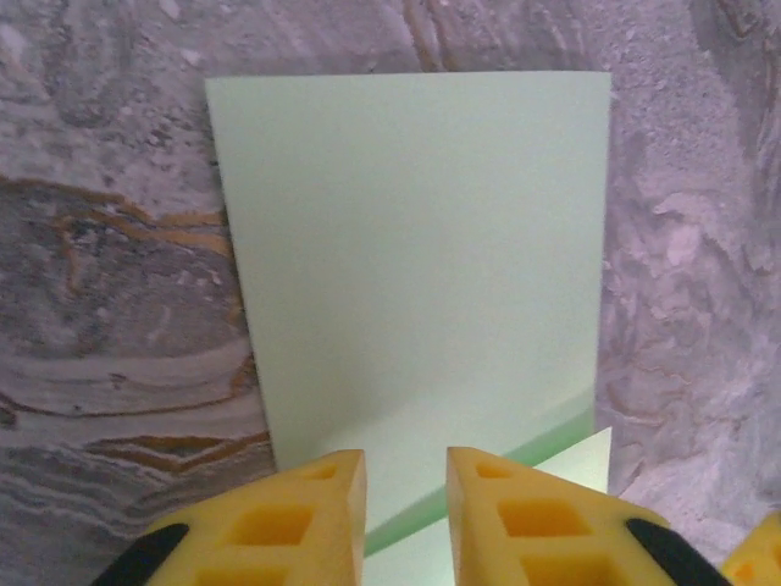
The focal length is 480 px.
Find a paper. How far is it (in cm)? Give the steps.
Location: (415, 244)
Opposite edges: (407, 75), (416, 530)
Span in the image = sqrt((416 - 407)**2 + (530 - 75)**2) = 455 px
Physical span ~ 10.7 cm
Depth = focal length * physical span / span in the image = 480 * 10.7 / 455 = 11.3 cm
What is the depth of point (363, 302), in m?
0.100
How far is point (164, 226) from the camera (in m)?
0.076
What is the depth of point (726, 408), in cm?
22.9
